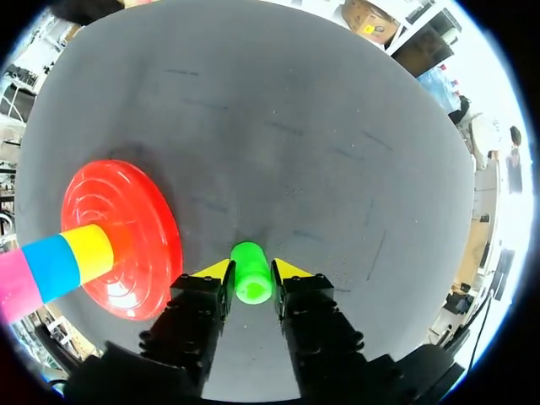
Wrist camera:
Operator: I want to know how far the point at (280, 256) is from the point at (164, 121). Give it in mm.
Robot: 164 mm.
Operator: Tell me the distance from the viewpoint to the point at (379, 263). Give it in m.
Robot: 0.160 m.
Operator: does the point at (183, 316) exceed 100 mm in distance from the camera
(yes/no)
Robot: No.
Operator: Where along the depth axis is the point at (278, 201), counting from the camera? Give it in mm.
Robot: 149 mm.
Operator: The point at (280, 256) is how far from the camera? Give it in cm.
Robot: 15.0 cm.
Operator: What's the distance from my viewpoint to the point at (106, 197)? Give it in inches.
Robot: 4.5 in.
